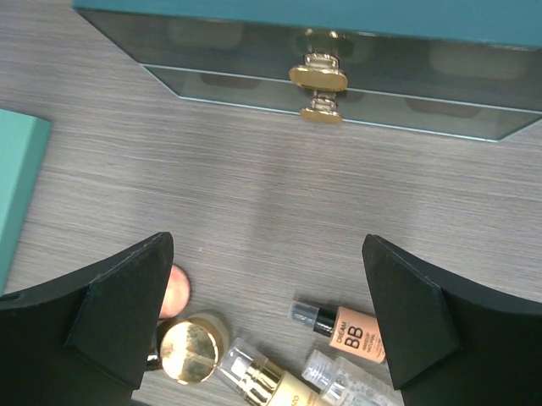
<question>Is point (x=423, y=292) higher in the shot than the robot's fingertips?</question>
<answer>no</answer>
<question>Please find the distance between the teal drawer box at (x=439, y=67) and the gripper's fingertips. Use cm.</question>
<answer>15.2</answer>
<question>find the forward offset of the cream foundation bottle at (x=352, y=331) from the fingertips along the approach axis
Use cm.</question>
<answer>1.6</answer>
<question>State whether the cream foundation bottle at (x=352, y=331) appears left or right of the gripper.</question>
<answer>right</answer>
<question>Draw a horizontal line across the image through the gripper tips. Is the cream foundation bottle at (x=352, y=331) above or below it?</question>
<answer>below</answer>
